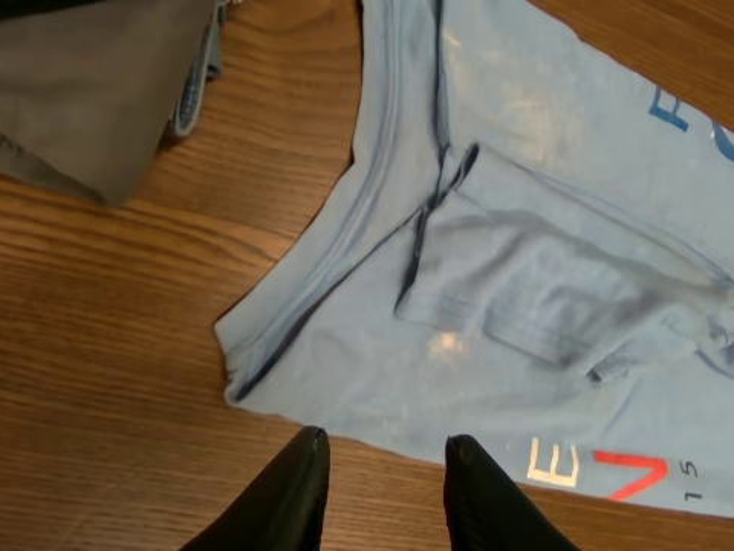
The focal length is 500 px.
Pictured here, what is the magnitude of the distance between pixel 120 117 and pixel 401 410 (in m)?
0.185

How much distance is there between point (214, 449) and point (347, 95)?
18.7cm

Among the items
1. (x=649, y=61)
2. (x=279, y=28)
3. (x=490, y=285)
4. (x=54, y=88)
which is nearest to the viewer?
(x=54, y=88)

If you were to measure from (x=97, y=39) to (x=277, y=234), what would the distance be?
11.2 cm

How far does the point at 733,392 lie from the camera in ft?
1.045

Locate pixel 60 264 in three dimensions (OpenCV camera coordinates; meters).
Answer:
(-0.135, -0.005, 0.225)

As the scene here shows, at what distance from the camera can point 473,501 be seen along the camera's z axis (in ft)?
0.231

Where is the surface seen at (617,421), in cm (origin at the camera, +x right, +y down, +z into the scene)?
(15.3, 8.9, 29.4)

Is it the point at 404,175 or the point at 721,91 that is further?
the point at 721,91

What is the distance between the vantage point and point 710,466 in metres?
0.312

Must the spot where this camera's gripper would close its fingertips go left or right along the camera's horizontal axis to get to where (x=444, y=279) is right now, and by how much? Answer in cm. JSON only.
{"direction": "right", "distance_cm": 3.9}

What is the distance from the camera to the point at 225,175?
24.3 centimetres

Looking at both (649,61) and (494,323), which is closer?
(494,323)

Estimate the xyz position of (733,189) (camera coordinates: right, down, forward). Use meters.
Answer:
(0.248, -0.058, 0.321)

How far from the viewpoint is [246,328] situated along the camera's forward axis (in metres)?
0.244

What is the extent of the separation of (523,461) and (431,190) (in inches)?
6.37

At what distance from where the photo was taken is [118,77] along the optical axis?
161 mm

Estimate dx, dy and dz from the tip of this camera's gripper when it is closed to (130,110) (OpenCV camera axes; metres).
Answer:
(-0.081, -0.088, 0.070)

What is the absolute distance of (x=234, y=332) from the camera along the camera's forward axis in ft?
0.794

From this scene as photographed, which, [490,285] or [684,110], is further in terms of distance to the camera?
[684,110]

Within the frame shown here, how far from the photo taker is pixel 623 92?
0.300 metres

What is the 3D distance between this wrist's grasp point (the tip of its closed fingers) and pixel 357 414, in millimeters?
166

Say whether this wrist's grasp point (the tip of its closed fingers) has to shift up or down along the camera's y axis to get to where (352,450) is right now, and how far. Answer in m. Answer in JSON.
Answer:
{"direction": "down", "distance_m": 0.056}

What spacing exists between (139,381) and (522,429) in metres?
0.202

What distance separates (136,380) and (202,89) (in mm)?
134

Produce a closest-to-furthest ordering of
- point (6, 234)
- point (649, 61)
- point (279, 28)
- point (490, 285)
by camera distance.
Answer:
point (6, 234) → point (279, 28) → point (490, 285) → point (649, 61)

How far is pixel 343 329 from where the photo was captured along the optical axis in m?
0.255
